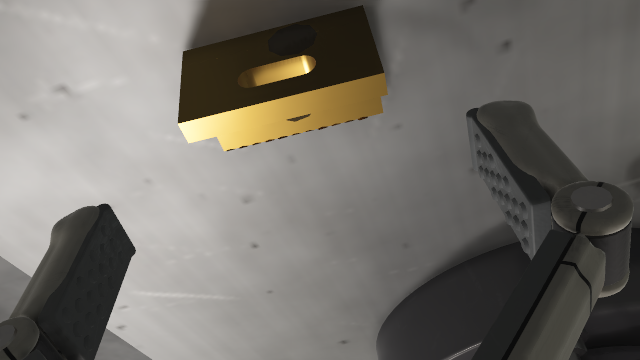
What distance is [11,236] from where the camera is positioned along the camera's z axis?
0.789 feet

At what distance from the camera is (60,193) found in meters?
0.225

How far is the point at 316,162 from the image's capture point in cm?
22.9

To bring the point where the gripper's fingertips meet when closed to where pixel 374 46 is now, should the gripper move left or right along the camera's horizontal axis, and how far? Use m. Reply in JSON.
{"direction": "right", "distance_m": 0.022}

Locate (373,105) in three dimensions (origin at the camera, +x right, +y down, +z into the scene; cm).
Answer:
(1.9, -2.6, 19.9)

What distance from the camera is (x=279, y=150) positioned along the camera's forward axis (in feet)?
0.726

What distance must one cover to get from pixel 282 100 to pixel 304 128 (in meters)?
0.046

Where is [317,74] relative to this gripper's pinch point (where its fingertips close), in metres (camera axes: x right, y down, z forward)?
(0.006, -0.033, 0.031)

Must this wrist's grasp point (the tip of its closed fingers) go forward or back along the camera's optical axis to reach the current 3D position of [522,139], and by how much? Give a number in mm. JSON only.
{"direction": "back", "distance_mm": 22}

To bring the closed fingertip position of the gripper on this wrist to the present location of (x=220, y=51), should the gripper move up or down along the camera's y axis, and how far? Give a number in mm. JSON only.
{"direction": "up", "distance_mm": 43}

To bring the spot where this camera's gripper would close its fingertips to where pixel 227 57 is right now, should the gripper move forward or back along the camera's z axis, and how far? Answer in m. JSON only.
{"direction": "forward", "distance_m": 0.046}

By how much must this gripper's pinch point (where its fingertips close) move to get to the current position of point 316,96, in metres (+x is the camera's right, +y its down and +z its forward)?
(0.006, -0.026, 0.029)

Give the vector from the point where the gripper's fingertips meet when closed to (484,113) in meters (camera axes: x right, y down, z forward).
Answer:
(0.041, -0.017, -0.011)

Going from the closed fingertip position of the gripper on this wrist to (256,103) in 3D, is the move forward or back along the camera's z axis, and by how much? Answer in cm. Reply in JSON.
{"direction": "forward", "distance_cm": 2.8}

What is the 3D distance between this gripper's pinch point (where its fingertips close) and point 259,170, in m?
0.101

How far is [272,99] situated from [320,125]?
0.048 metres

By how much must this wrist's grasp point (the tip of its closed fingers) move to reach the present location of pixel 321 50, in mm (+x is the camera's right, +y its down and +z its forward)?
(7, -41, 38)

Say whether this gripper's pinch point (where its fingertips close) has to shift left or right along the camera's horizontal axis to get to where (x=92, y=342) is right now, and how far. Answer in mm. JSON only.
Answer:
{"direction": "left", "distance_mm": 38}

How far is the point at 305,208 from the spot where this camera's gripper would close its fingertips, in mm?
122

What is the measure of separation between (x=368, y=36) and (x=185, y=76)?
0.188 ft
